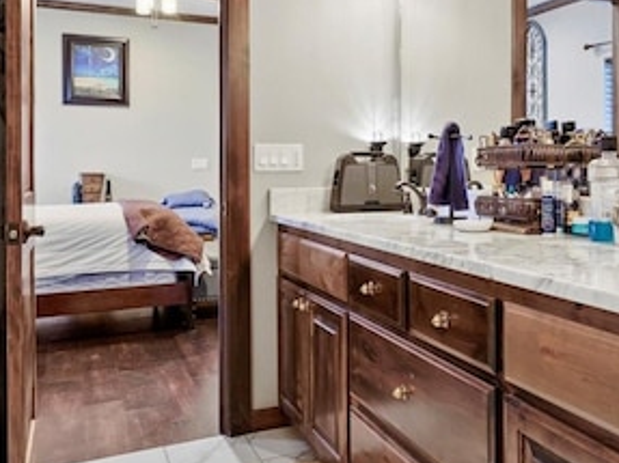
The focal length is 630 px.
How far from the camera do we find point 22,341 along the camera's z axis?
6.24ft

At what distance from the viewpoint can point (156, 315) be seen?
4.64 meters

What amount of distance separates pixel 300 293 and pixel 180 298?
2107 millimetres

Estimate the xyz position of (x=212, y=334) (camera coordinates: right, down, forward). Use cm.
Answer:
(-59, 65, 438)

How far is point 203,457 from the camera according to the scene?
2626 millimetres

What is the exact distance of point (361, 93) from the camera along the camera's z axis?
2.88 meters

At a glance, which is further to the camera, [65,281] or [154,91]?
[154,91]

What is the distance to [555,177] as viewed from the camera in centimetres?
187

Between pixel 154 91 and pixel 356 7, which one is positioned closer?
pixel 356 7

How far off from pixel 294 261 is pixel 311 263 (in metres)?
0.22

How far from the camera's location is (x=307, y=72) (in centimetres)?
279

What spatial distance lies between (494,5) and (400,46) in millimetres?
712

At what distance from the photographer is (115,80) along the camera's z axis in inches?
266

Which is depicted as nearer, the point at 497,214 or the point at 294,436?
the point at 497,214

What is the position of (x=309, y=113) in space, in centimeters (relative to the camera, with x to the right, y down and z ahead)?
(1, -53, 281)

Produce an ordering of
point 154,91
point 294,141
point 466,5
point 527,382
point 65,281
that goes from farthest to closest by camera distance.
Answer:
1. point 154,91
2. point 65,281
3. point 294,141
4. point 466,5
5. point 527,382

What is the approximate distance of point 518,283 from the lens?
117cm

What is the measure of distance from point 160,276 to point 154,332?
381 mm

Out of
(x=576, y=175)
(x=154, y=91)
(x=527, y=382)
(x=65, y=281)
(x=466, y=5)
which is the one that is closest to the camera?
(x=527, y=382)

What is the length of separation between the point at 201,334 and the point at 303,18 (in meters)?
2.38

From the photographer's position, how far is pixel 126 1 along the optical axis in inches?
250

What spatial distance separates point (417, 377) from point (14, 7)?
4.46 feet

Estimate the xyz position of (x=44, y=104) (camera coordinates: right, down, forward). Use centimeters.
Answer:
(-251, -127, 656)
